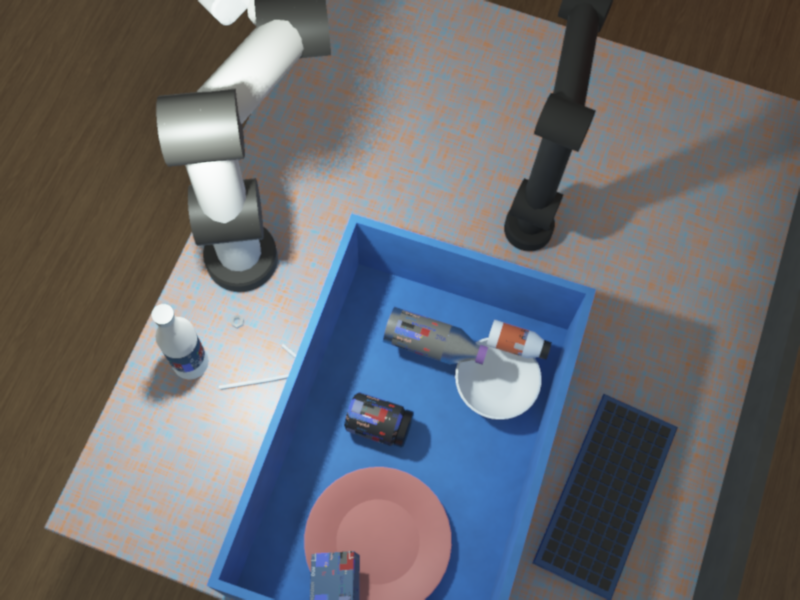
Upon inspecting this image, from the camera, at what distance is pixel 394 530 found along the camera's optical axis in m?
1.57

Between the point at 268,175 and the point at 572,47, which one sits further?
the point at 268,175

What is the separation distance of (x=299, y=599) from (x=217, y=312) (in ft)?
1.62

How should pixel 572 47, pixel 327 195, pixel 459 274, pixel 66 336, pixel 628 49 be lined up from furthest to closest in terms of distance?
pixel 66 336 > pixel 628 49 > pixel 327 195 > pixel 459 274 > pixel 572 47

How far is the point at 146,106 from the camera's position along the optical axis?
270.0 cm

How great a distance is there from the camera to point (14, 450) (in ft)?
7.74

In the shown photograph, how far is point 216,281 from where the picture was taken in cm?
170.3

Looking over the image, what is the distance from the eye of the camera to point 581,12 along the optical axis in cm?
155.6

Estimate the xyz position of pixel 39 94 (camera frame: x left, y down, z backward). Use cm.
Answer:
(97.3, -55.4, -270.8)

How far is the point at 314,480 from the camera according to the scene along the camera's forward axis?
5.255 ft

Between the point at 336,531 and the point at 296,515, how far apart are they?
69 millimetres

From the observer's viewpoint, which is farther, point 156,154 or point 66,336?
point 156,154

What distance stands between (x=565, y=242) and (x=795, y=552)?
3.501ft

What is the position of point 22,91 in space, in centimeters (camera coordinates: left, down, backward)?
(102.0, -56.3, -271.0)

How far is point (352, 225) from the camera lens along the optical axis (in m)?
1.58

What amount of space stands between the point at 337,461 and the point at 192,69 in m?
1.51

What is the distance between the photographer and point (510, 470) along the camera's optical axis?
1.61 m

